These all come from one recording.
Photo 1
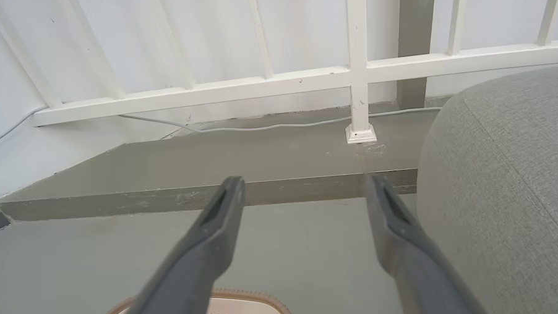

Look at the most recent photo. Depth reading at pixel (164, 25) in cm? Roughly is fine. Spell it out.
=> sixty-seven centimetres
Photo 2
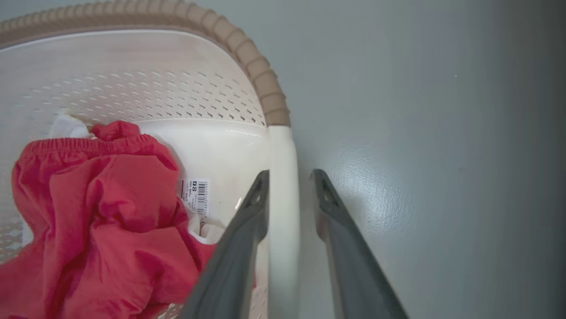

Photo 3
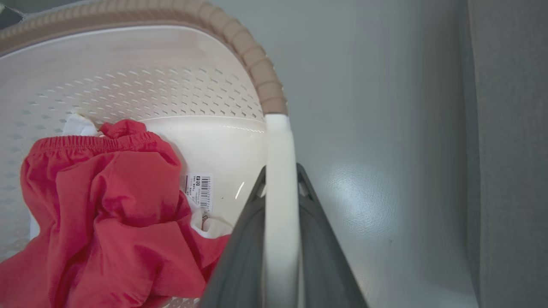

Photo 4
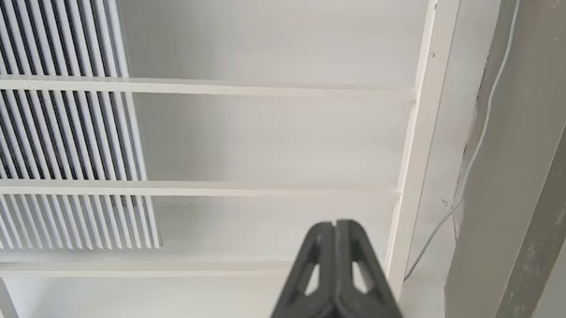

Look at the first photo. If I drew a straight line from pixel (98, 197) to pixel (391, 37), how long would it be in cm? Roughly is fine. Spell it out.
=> ninety-one centimetres
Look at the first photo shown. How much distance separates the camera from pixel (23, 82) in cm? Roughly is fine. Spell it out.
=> seventy-nine centimetres
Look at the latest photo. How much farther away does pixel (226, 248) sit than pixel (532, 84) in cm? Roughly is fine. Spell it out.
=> forty-one centimetres
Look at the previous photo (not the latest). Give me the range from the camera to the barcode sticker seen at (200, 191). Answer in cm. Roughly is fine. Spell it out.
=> twenty-two centimetres
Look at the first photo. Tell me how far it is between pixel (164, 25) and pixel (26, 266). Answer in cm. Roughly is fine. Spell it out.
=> sixty-six centimetres
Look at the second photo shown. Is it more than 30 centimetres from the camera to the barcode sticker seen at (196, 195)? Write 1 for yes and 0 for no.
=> 0
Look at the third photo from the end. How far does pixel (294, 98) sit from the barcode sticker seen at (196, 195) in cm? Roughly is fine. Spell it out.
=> fourteen centimetres
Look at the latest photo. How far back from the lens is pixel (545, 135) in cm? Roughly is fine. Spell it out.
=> sixty-nine centimetres
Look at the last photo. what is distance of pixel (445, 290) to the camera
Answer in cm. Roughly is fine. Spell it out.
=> one hundred nine centimetres
